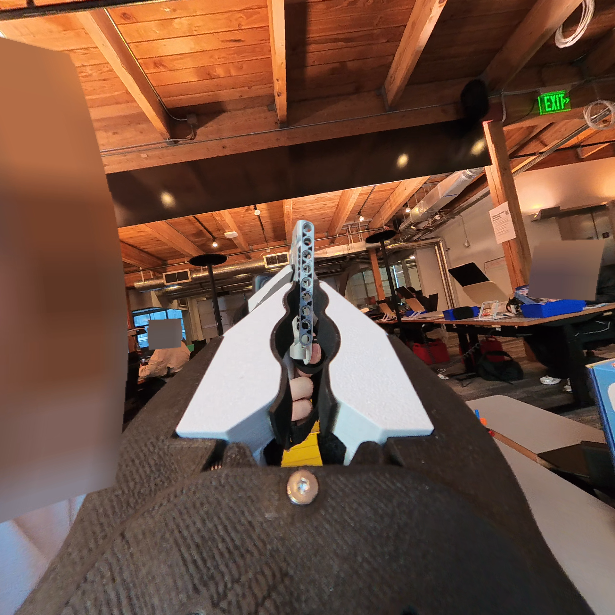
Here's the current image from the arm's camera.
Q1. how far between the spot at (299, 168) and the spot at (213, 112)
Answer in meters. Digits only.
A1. 1.11

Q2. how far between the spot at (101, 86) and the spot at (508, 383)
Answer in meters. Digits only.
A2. 4.82

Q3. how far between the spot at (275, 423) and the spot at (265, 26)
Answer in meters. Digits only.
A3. 3.15

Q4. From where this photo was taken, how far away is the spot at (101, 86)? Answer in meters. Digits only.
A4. 2.36

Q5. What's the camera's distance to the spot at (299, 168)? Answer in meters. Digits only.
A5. 2.90

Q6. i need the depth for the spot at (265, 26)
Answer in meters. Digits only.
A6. 2.13

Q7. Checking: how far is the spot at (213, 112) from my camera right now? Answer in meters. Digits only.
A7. 2.85

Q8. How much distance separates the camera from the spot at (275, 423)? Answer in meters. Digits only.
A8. 0.07

